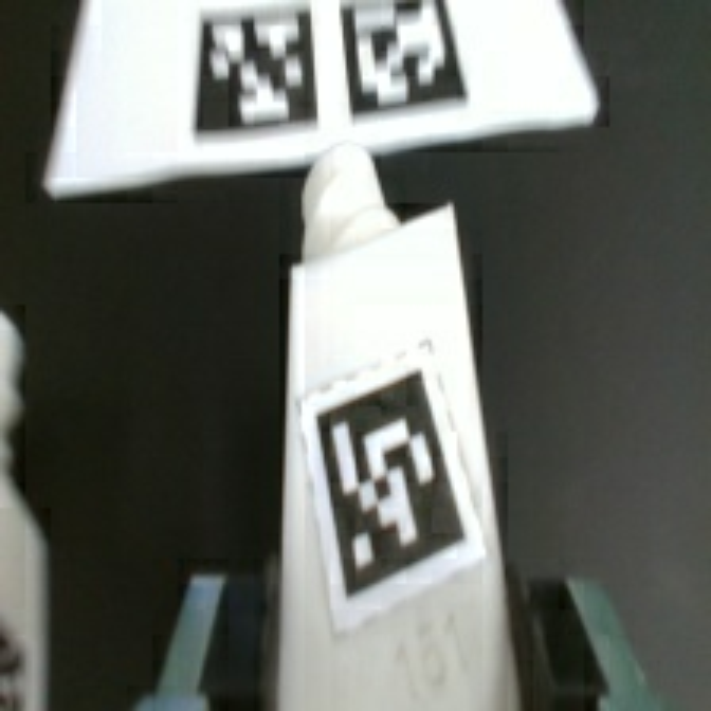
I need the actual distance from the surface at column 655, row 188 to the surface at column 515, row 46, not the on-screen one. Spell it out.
Six centimetres
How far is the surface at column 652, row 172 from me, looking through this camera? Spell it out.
Eighteen centimetres
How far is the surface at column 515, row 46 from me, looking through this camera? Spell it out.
Twenty centimetres
